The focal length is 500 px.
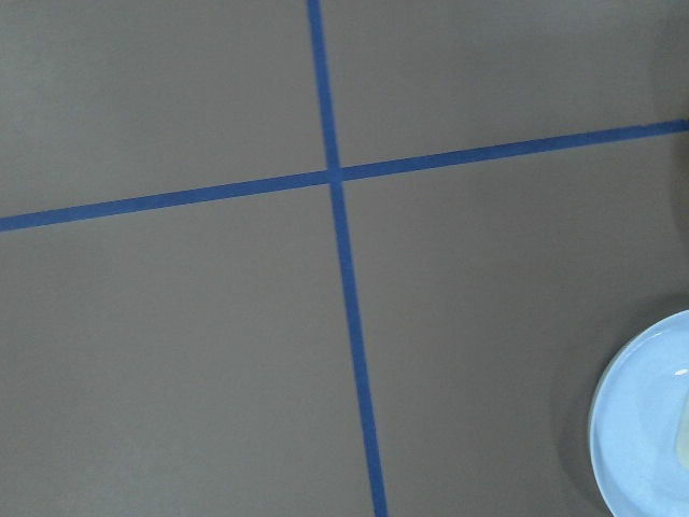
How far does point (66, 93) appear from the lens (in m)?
0.361

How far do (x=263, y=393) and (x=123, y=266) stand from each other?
0.136 metres

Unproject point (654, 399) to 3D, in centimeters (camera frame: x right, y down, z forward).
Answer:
(22.8, 10.2, 36.9)

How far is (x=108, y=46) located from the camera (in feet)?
1.188

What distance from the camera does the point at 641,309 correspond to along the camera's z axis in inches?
14.62

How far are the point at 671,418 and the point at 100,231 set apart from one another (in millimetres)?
439

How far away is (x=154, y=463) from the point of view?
0.359 meters

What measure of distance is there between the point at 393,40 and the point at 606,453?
0.341 m

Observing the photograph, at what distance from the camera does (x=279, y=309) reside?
0.364m

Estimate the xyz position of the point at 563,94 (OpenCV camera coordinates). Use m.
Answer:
(0.163, -0.125, 0.372)

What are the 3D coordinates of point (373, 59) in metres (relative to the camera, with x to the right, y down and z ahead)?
(0.021, -0.148, 0.368)

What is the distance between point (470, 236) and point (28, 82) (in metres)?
0.340

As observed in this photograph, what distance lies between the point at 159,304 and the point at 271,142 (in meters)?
0.142

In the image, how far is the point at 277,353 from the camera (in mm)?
363

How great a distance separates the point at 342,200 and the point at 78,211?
7.50 inches

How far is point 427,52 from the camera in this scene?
36.9 cm

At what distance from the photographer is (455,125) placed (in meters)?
0.370

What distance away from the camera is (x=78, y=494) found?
0.357 m
